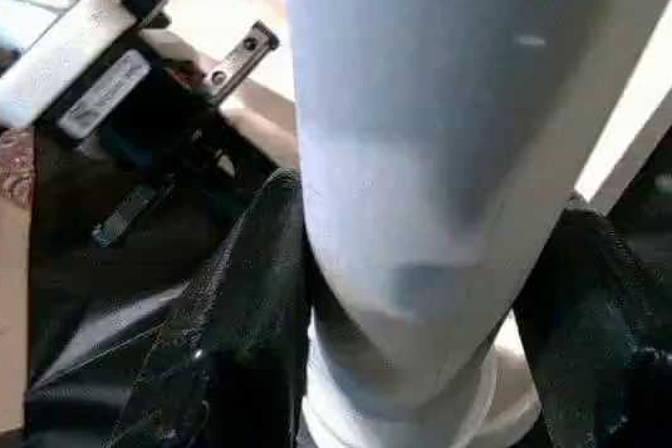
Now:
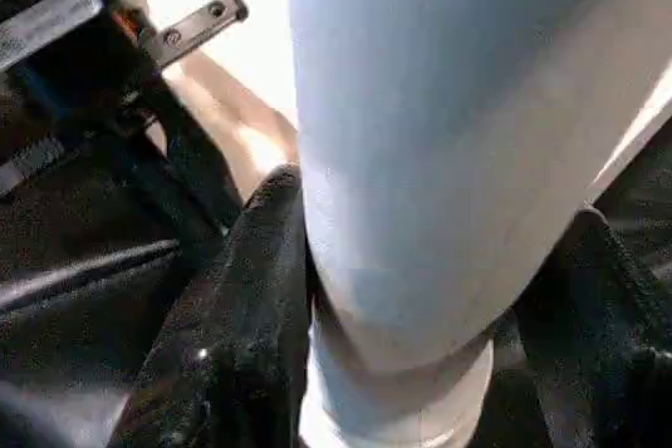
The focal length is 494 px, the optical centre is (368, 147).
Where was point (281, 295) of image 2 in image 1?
on the gripper
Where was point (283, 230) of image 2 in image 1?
on the gripper
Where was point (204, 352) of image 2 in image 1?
on the gripper
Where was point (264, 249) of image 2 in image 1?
on the gripper
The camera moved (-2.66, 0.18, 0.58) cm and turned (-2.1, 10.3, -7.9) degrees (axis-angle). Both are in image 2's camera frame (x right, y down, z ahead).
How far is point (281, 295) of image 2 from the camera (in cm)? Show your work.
In image 1: it moves with the camera, so can't triangulate
Depth ≈ 6.3 cm
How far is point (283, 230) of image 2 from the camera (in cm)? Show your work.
In image 1: it moves with the camera, so can't triangulate
Depth ≈ 7.4 cm
